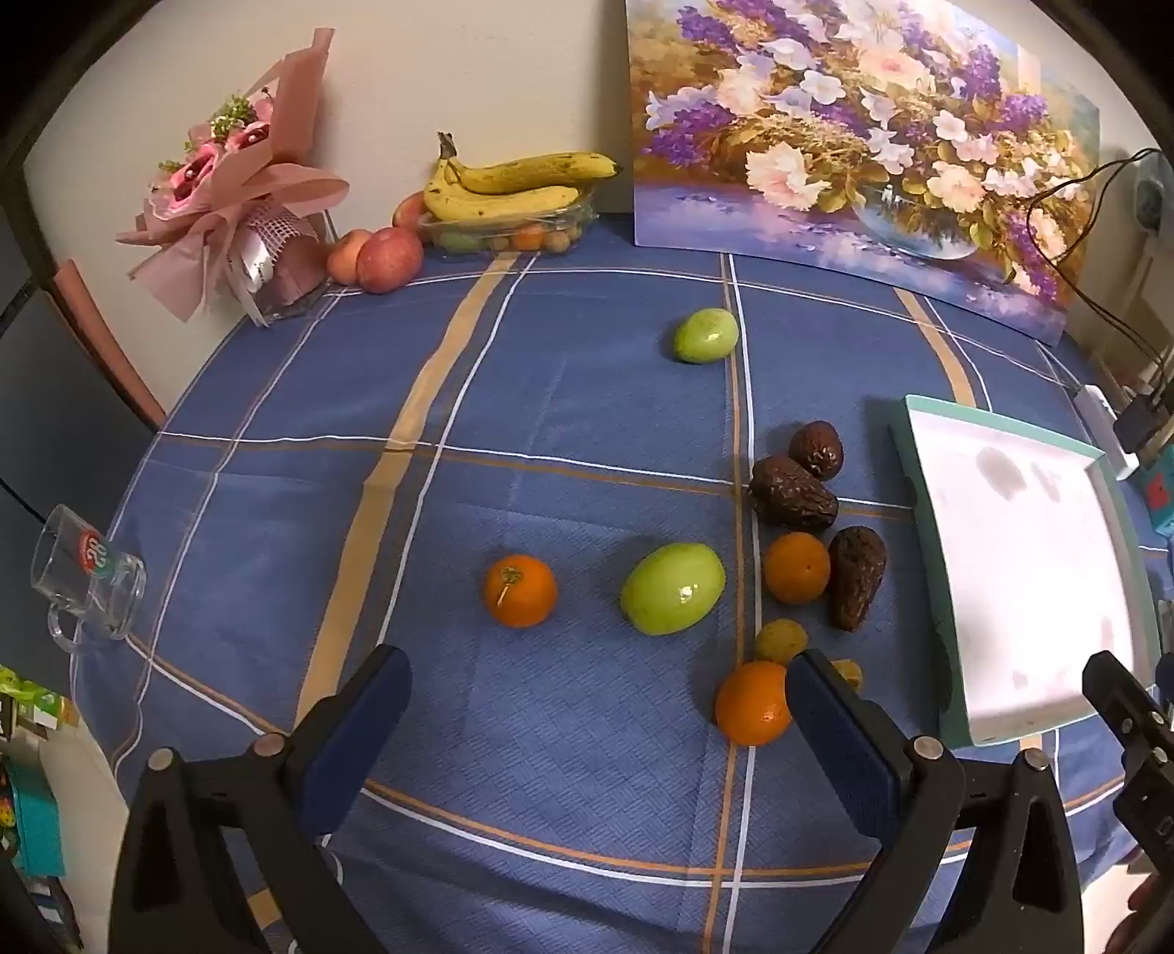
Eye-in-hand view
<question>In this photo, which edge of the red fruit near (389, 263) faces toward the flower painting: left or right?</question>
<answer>right</answer>
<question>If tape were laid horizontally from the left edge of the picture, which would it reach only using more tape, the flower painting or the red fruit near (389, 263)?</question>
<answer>the flower painting</answer>
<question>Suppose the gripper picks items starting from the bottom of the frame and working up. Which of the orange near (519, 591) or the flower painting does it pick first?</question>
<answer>the orange</answer>
